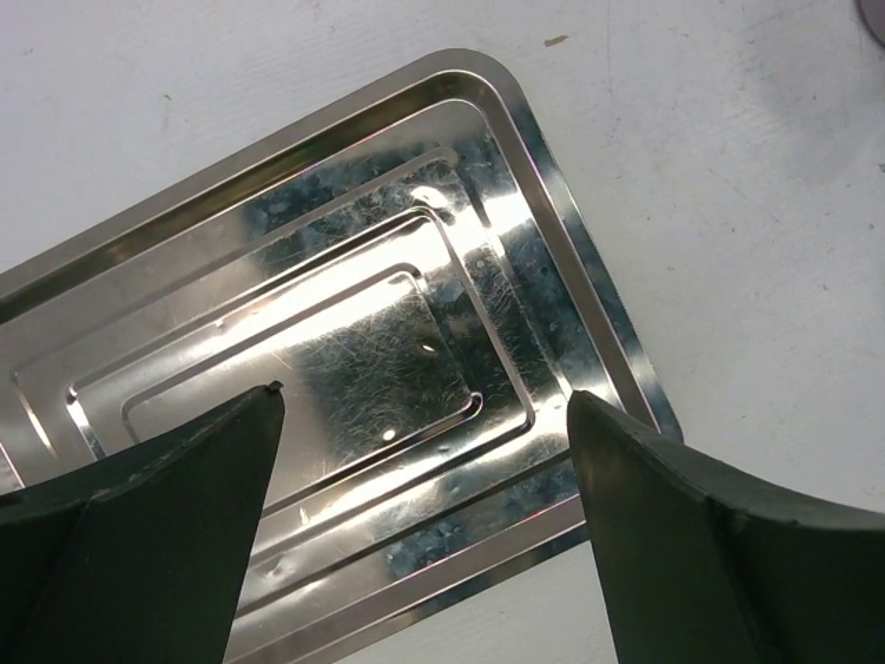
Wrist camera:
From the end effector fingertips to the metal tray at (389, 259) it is 0.147 m.
